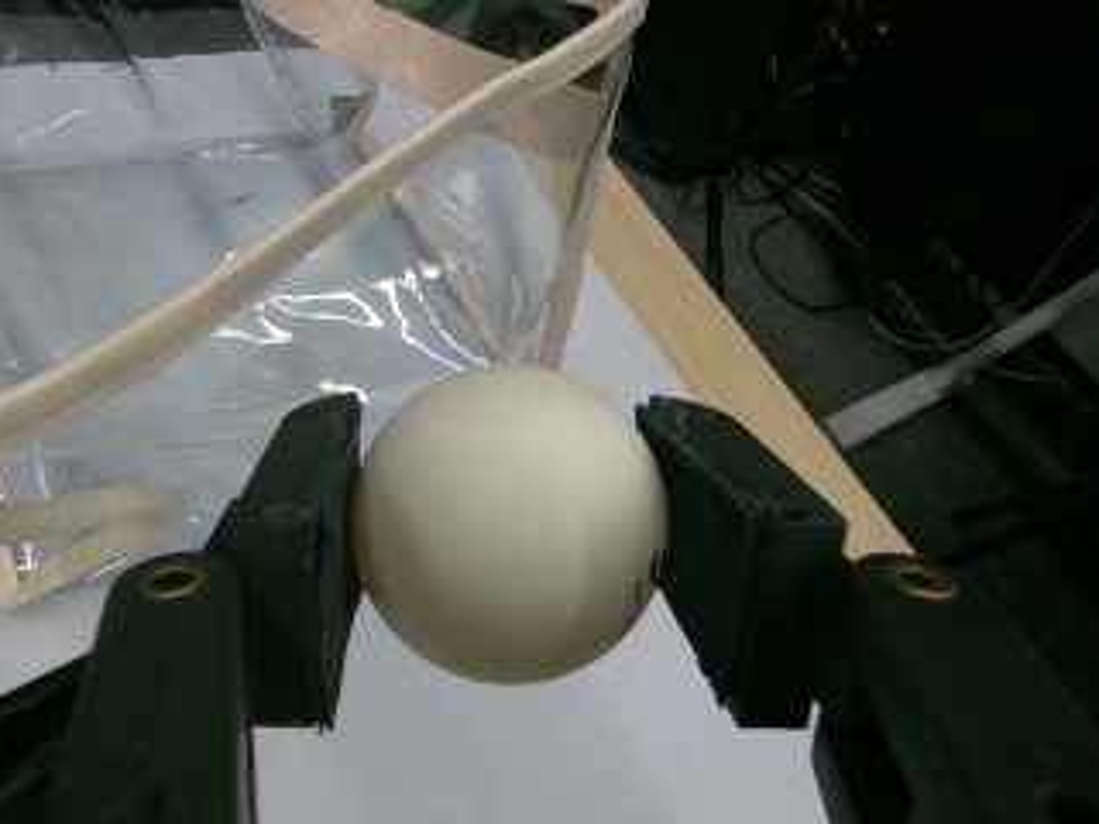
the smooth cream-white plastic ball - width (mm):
36
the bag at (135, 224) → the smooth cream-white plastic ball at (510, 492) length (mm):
329
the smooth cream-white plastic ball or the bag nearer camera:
smooth cream-white plastic ball
